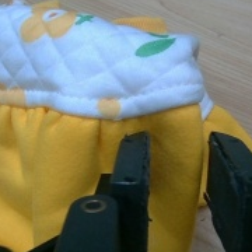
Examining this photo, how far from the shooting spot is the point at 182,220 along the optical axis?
0.092m

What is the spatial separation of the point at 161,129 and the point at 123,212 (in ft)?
0.099

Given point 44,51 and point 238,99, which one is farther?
point 238,99

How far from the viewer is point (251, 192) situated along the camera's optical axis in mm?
68

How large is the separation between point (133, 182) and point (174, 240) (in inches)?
1.31

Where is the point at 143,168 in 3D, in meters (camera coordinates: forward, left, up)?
(0.077, -0.005, -0.011)

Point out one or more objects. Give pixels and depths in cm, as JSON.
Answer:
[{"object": "garment", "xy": [30, 60], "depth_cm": 10.3}]

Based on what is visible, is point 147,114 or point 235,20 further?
point 235,20

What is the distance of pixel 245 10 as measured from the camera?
21.2 centimetres

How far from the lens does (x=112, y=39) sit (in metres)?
0.096

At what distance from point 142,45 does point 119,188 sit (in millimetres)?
46

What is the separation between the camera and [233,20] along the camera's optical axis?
0.208 metres

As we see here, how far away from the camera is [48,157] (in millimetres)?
100

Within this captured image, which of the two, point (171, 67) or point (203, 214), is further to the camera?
point (203, 214)

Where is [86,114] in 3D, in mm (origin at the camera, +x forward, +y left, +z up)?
(96, 12, 4)

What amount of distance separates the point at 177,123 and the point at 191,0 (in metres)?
0.168

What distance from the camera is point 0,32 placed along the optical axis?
0.109m

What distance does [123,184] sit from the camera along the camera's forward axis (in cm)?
7.1
